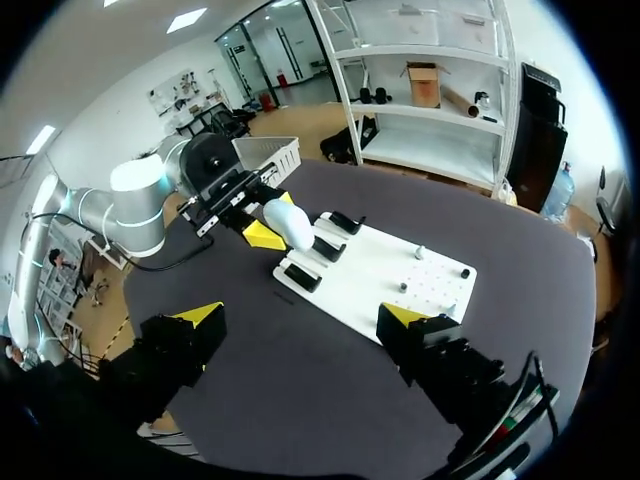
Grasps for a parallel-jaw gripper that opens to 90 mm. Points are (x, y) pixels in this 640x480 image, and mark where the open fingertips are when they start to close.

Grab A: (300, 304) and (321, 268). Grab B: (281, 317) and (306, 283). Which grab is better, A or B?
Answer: A

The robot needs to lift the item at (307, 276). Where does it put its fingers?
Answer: [[297, 293], [314, 271]]

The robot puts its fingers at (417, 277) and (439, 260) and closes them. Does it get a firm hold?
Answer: No

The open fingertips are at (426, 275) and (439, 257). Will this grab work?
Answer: No

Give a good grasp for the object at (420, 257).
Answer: [[412, 265], [425, 248]]

